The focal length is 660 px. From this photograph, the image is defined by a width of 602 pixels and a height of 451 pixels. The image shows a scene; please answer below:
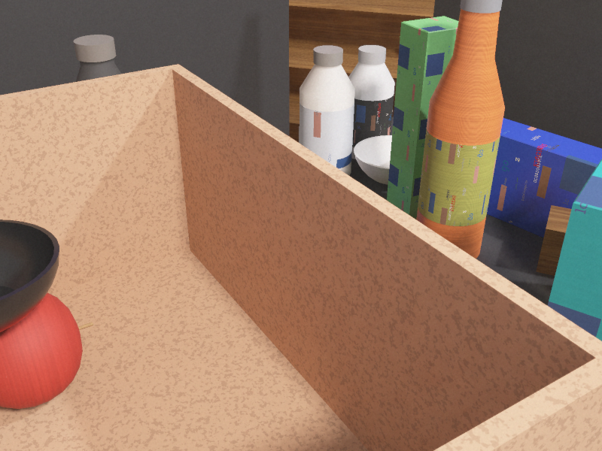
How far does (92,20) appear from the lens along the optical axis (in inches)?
35.43

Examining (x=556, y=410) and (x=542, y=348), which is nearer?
(x=556, y=410)

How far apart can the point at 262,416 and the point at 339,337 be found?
0.08 meters

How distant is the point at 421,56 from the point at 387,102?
0.18 meters

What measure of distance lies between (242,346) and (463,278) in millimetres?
241

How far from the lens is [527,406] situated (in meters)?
0.22

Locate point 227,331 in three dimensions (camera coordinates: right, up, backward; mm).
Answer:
(-56, -80, -502)

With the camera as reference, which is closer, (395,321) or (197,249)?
(395,321)

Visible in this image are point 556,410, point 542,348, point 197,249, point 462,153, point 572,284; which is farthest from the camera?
point 197,249

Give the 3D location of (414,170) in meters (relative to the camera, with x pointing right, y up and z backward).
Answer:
(0.104, 0.051, -0.607)

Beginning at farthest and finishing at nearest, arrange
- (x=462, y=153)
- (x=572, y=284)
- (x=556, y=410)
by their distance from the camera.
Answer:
1. (x=462, y=153)
2. (x=572, y=284)
3. (x=556, y=410)

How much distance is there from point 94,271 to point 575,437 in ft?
1.38

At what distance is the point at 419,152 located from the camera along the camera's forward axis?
600 mm

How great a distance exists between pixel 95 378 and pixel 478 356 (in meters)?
0.28

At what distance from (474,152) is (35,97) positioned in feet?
1.09

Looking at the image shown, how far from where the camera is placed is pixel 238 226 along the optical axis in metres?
0.48

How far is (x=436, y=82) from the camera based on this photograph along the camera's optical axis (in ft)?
1.87

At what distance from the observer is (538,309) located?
25.9 cm

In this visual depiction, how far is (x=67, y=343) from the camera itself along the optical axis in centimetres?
41.3

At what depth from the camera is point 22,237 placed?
1.383 feet

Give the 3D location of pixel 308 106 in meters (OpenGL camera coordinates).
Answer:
(0.008, 0.122, -0.680)

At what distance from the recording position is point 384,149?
2.461ft

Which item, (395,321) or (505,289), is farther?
(395,321)
